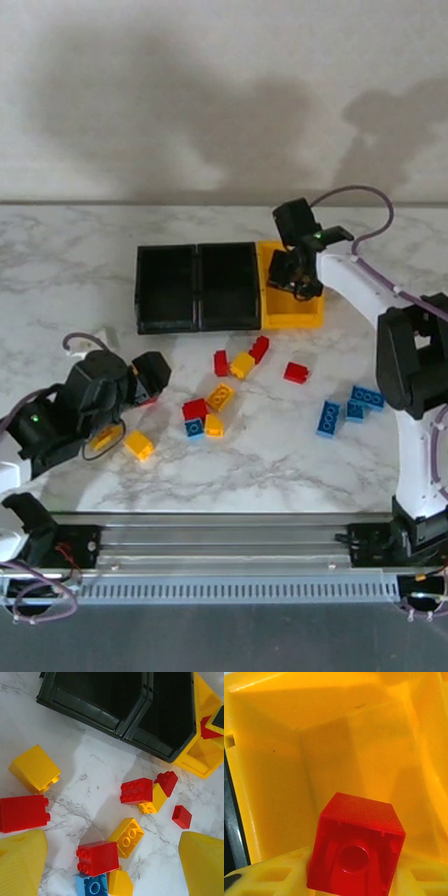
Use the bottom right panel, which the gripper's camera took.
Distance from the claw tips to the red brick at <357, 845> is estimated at 1.1 in.
